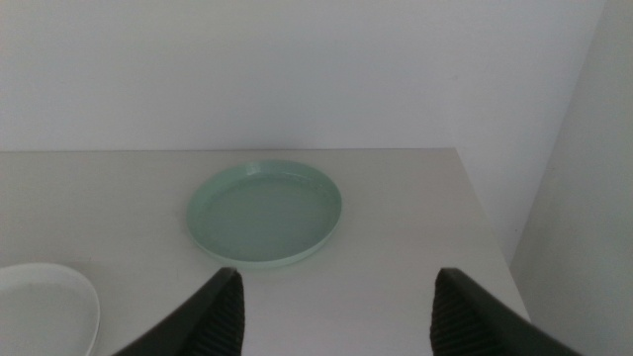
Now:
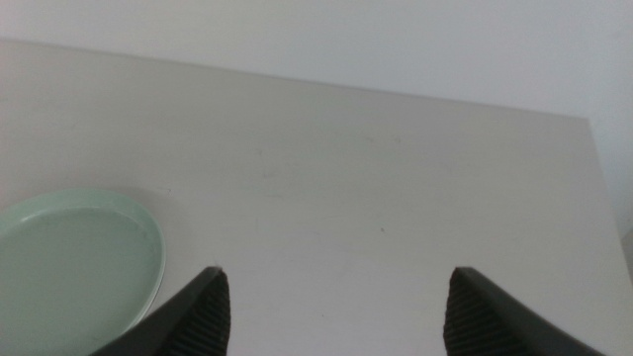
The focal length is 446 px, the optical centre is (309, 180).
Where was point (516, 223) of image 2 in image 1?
[403, 230]
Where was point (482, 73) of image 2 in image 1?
[359, 116]
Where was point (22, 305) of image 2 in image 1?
out of view
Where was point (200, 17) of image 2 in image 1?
[106, 98]
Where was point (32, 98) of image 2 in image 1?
out of view
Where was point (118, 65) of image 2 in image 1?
[30, 153]
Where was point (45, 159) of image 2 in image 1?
out of view
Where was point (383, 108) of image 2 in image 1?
[283, 157]
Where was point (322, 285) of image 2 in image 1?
hidden
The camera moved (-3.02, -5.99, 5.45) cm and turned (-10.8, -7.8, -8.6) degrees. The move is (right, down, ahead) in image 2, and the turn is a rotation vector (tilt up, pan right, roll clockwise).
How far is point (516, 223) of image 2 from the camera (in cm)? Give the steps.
Match in image 1: (403, 230)
Lens distortion: small
Without the rotation = (403, 230) rotated by (10.8, 7.8, 8.6) degrees = (465, 165)
Disparity in y = 165 - 223 = -58 px
Pixels from centre = 165 - 180 = -15 px
Depth = (focal length * move down - pixels from centre * move ahead) / disparity = (446 * (-5.99) - (-15) * 5.45) / (-58) = (-2671.54 - (-81.75)) / (-58) = -2589.79 / (-58) = 44.7 cm
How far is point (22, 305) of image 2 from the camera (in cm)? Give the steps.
Match in image 1: out of view, so can't triangulate
Estimated depth ~ 38.4 cm
